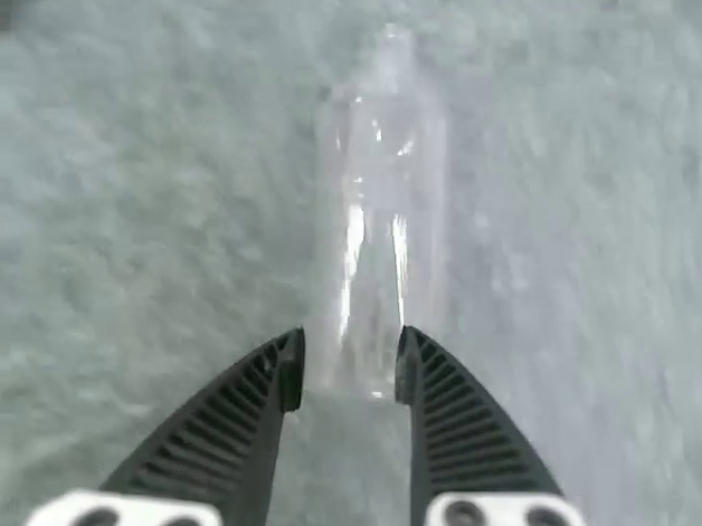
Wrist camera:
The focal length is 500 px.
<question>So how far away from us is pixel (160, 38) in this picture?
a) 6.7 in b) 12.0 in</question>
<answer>a</answer>
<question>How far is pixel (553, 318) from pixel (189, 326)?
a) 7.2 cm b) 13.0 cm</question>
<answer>b</answer>
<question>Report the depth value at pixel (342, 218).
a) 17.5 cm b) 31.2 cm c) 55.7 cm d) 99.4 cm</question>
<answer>a</answer>
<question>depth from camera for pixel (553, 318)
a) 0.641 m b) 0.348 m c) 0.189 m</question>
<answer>c</answer>
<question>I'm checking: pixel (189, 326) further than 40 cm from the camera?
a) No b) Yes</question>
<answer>a</answer>
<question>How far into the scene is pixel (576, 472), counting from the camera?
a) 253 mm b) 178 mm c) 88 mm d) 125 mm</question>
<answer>b</answer>
